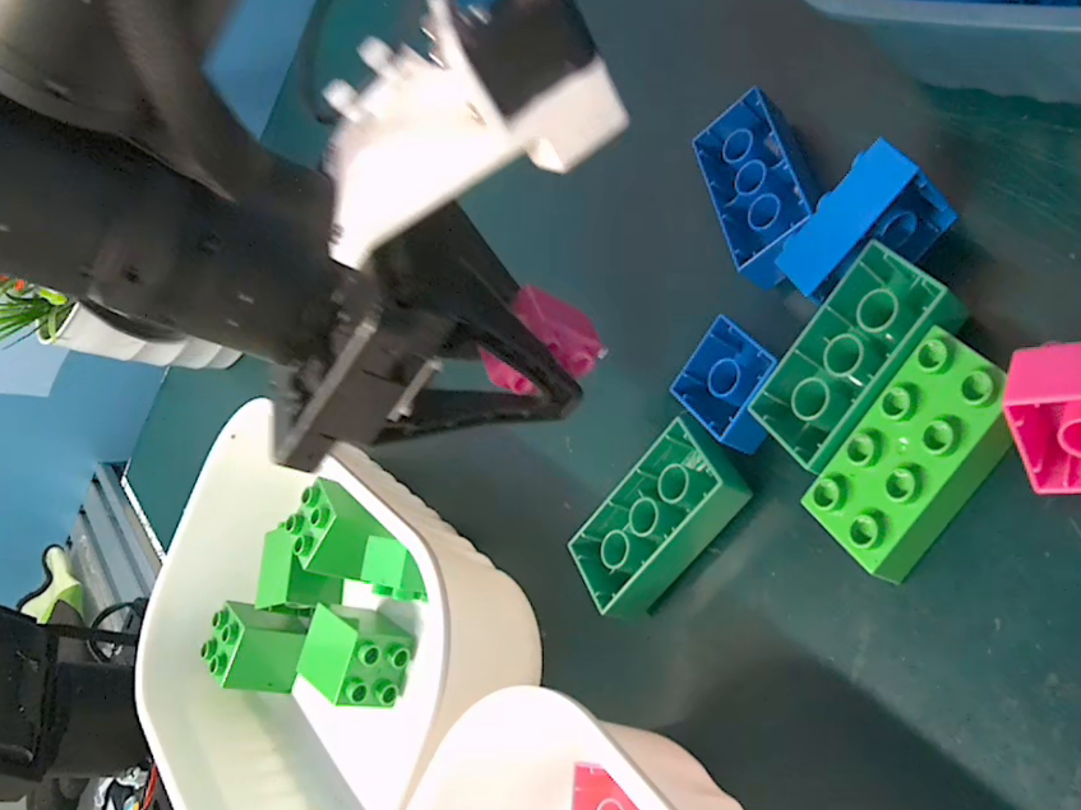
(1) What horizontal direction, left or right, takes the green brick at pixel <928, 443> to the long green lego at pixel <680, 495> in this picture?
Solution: Left.
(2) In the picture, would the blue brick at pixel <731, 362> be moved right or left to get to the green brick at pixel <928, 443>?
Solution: Right.
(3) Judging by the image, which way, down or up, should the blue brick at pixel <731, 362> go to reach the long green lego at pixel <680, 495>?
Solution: Down.
